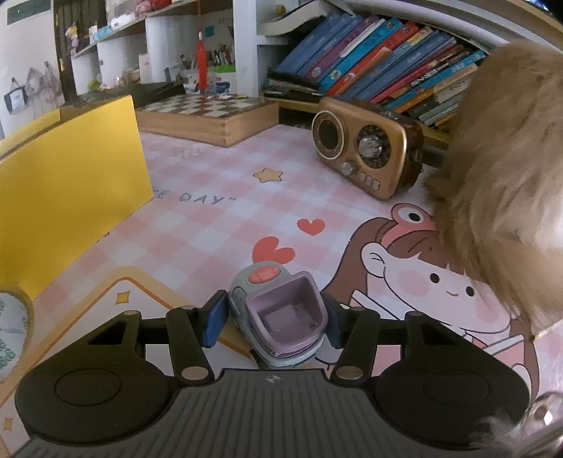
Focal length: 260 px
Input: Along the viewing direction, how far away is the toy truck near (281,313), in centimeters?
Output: 11.8
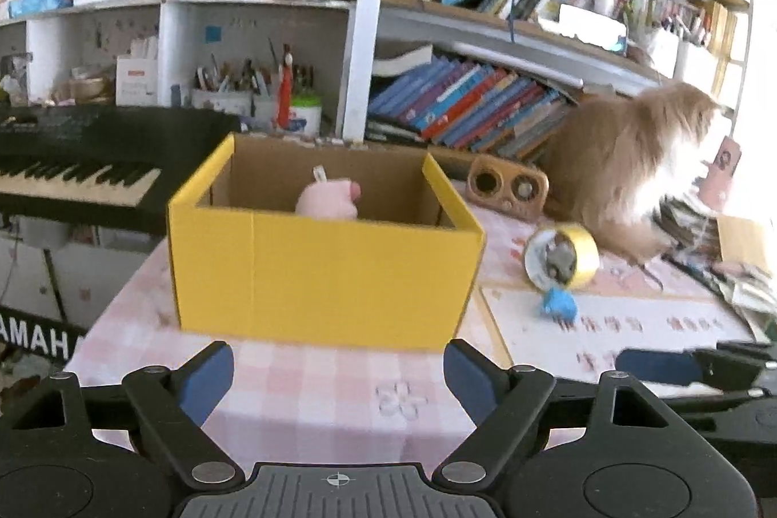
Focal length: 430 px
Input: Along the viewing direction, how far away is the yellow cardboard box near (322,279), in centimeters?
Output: 31.5
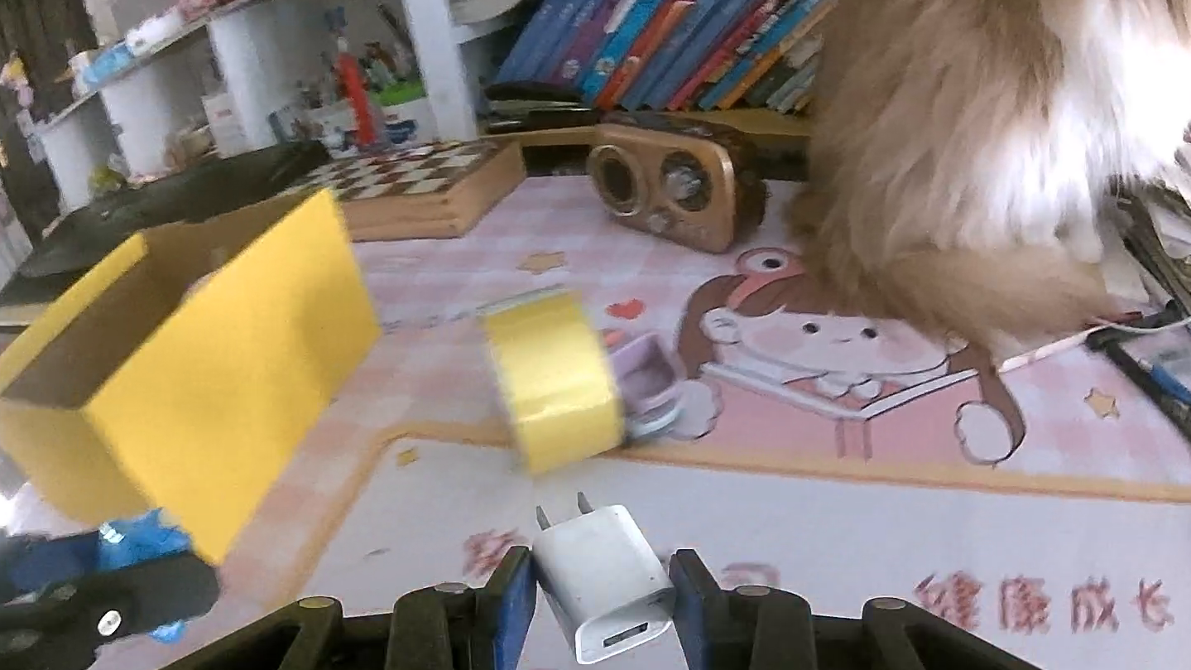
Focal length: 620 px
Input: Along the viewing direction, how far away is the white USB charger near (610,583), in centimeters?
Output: 12.5
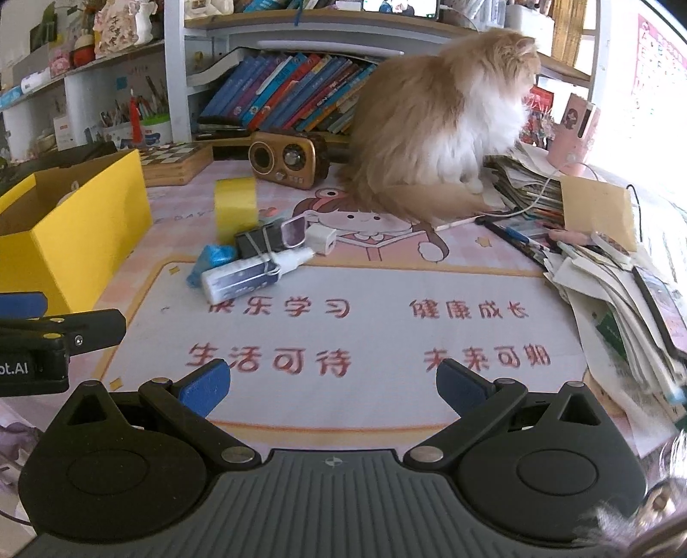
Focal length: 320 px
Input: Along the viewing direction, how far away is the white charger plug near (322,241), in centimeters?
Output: 35.3
